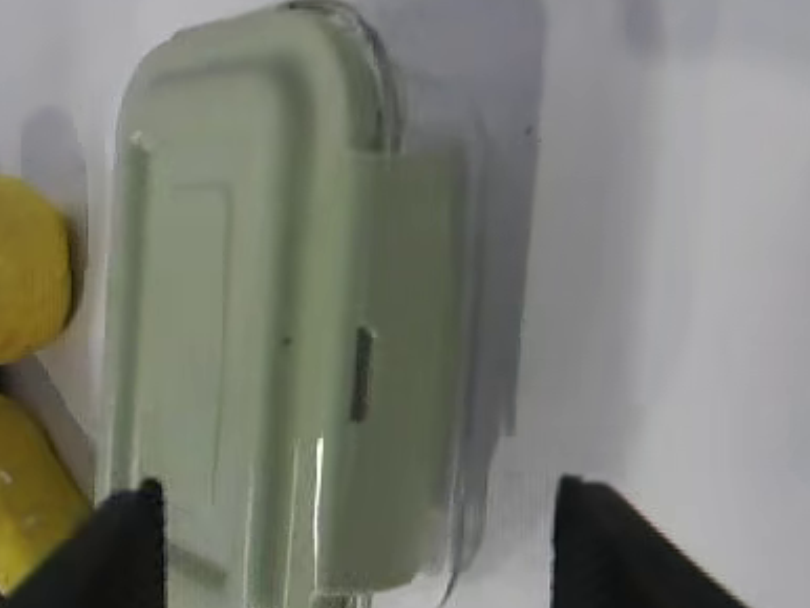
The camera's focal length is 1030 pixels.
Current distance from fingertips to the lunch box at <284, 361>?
8.5 cm
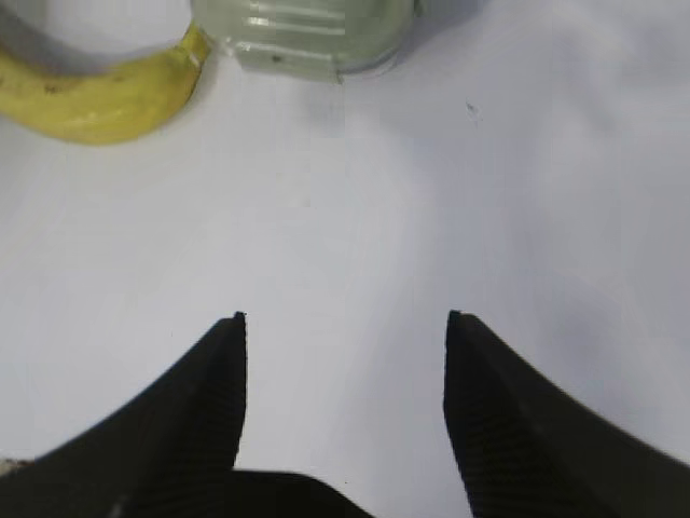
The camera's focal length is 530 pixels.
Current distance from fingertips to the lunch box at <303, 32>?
15.5 cm
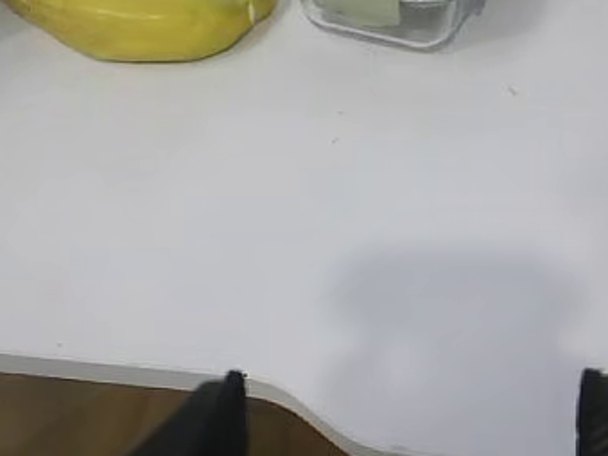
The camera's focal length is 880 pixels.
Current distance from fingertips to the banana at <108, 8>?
37.8 cm
